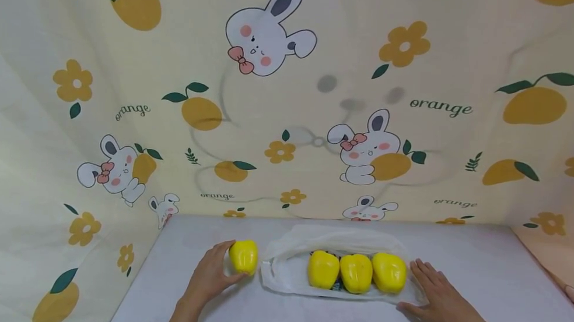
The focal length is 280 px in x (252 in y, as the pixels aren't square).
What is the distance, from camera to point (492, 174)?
2.205 feet

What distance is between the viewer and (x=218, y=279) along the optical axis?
577mm

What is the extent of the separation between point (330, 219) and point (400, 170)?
27.8 centimetres

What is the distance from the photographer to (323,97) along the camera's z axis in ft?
1.793

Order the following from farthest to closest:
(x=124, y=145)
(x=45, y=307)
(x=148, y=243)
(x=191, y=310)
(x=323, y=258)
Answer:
1. (x=148, y=243)
2. (x=323, y=258)
3. (x=124, y=145)
4. (x=191, y=310)
5. (x=45, y=307)

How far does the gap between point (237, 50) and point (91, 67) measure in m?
0.263

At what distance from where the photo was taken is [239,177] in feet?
2.343

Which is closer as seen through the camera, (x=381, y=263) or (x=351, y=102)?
(x=351, y=102)

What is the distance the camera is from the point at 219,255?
607mm

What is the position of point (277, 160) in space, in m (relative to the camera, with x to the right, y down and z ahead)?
(-0.024, -0.001, 0.654)

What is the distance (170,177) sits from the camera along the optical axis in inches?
30.07

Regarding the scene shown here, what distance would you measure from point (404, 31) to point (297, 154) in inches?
12.39

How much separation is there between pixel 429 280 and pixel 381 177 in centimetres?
26.0

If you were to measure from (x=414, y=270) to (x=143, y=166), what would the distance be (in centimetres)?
70.6

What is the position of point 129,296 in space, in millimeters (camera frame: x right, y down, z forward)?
(-396, 379, 651)

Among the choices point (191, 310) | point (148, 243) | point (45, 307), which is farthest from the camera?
point (148, 243)

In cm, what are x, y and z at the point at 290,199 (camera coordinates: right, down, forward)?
(0.8, 11.8, 78.0)

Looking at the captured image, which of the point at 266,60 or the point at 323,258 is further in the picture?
the point at 323,258

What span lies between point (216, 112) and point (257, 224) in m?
0.445

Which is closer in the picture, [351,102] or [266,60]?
[266,60]

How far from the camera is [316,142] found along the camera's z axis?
62.0cm

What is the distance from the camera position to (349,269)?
639 mm

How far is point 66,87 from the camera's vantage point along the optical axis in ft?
1.426
